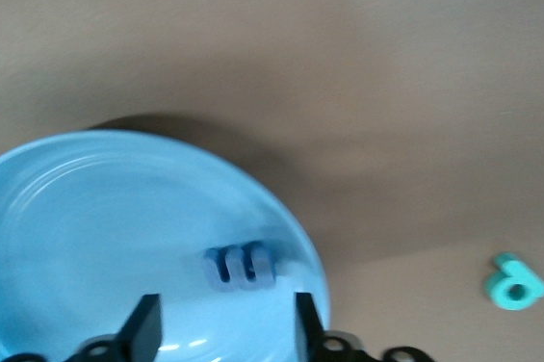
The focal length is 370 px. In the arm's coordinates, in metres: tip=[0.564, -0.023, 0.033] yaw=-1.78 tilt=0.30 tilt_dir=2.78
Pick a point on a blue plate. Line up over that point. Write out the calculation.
Blue plate: pixel (80, 223)
Spot straight below the gripper: (233, 272)
Offset right in the picture: about -0.079 m
Offset up in the picture: about 0.023 m
Picture right, in the arm's axes = (cos(yaw), sin(yaw)) = (cos(-1.78), sin(-1.78)) = (-0.208, -0.978)
Picture up, in the arm's axes = (-sin(yaw), cos(yaw)) = (0.978, -0.208)
Move = offset right * picture right + offset up * picture up = -0.079 * (-0.208, -0.978) + 0.023 * (0.978, -0.208) = (0.039, 0.072) m
New position = tip + move = (0.564, -0.023) + (0.039, 0.072) = (0.603, 0.049) m
Length of the move = sqrt(0.039^2 + 0.072^2) = 0.082 m
Lined up before moving (within 0.02 m)? 0.082 >= 0.02, so no
